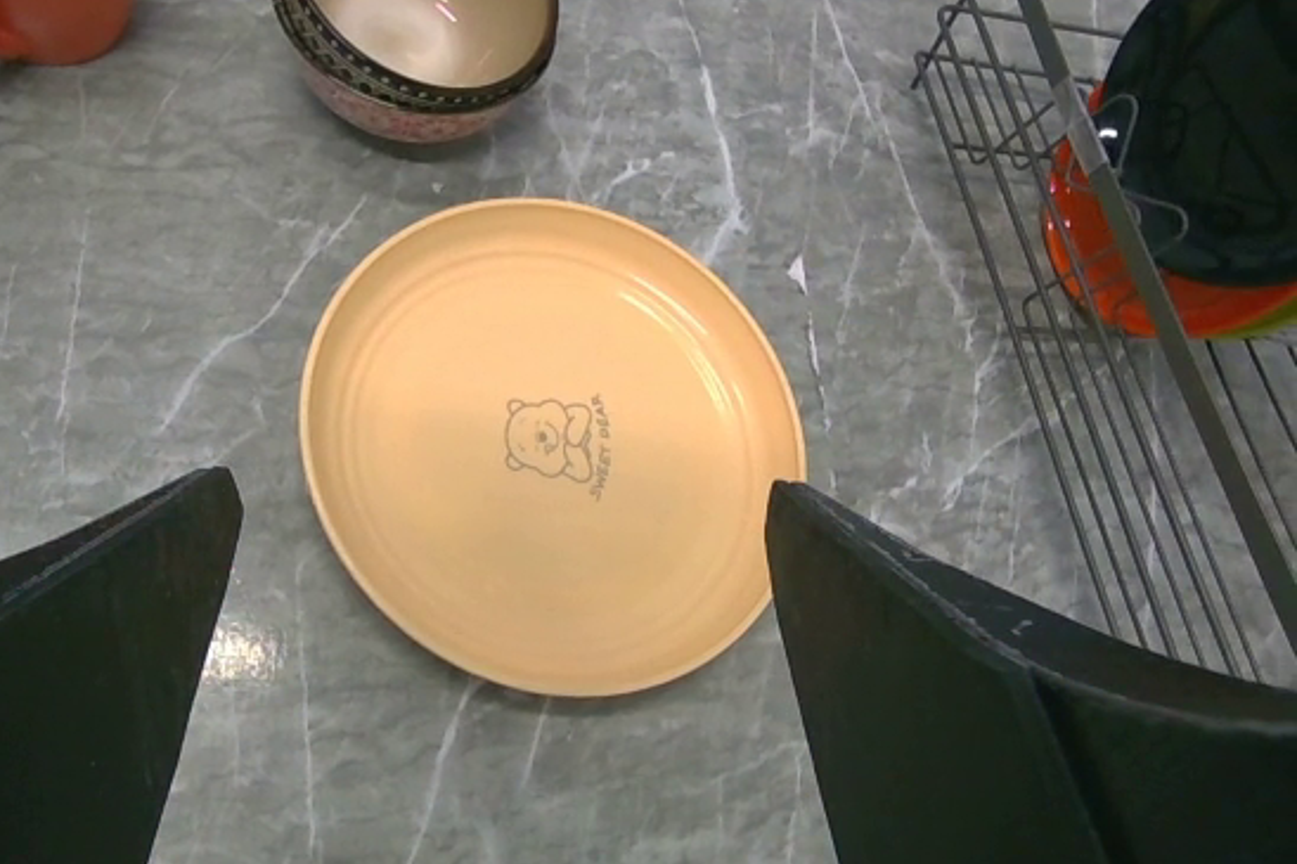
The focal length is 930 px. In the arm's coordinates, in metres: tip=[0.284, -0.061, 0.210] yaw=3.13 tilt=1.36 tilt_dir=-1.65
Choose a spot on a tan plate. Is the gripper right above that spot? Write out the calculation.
Tan plate: pixel (552, 429)
Where the gripper would land: (349, 684)
Offset right in the image: about 0.070 m
Offset up in the image: about 0.102 m
Image right, in the arm's axes = (cos(yaw), sin(yaw)) = (cos(3.13), sin(3.13)) = (-1.000, 0.012)
Image up, in the arm's axes = (-sin(yaw), cos(yaw)) = (-0.012, -1.000)
Move = offset right * image right + offset up * image up = 0.070 * (-1.000, 0.012) + 0.102 * (-0.012, -1.000) = (-0.071, -0.101) m
Goal = tip + move = (0.284, -0.061) + (-0.071, -0.101) = (0.213, -0.162) m
Distance to move = sqrt((-0.071)^2 + (-0.101)^2) = 0.123 m
Lined up (within 0.02 m)? 0.123 >= 0.02, so no
